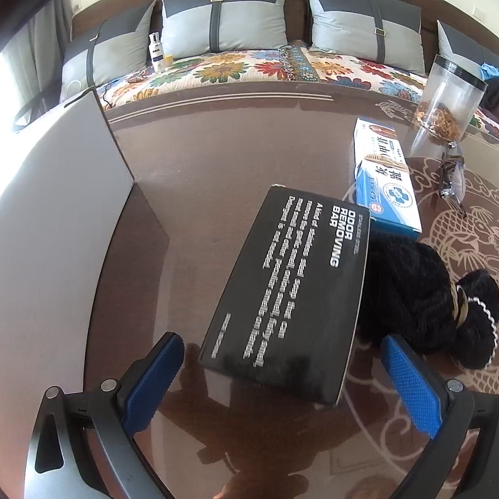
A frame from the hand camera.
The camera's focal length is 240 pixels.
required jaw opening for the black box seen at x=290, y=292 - 57 millimetres.
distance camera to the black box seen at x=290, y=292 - 99 millimetres.
